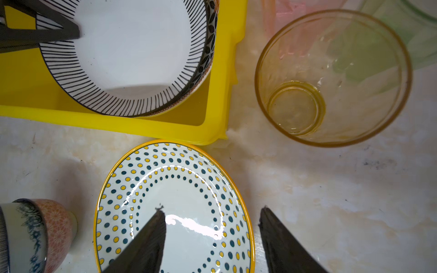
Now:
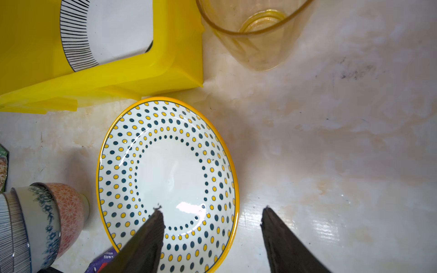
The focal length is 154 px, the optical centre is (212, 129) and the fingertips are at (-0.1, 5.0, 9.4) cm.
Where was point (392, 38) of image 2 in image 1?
[414, 140]
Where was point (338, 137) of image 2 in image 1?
[354, 220]
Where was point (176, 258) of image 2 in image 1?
out of view
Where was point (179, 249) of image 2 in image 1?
out of view
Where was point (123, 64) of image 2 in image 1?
[167, 127]
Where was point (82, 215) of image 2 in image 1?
[69, 240]
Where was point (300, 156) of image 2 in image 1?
[314, 230]
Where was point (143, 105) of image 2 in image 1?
[163, 144]
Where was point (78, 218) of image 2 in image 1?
[66, 244]
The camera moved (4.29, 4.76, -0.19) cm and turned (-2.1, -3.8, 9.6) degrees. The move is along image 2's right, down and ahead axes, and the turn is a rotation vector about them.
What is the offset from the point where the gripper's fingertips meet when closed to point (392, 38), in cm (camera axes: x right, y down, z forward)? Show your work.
In image 1: (414, 140)
Lens distortion: small, but non-square pixels can throw off triangulation
Depth ~ 13.7 cm
Right of the camera ~ 16.1 cm
Down from the camera ~ -7.6 cm
Offset = (right, down, depth) - fingertips = (16.1, -7.6, 13.7) - (-0.1, 5.0, 9.4) = (16.2, -12.6, 4.3) cm
Would closing now pinch that exact spot? no
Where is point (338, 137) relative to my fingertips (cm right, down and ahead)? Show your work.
In image 1: (354, 220)
Lens distortion: small, but non-square pixels can throw off triangulation
Depth ~ 15.0 cm
Right of the camera = (x - centre x) * depth / focal length = (338 - 212) * 15.0 / 154 = 12.3 cm
Down from the camera = (y - centre y) * depth / focal length = (137 - 129) * 15.0 / 154 = 0.8 cm
Offset = (right, down, depth) - fingertips = (12.3, 0.8, 15.0) - (-0.1, 5.0, 9.4) = (12.4, -4.2, 5.6) cm
Would closing now pinch that exact spot? no
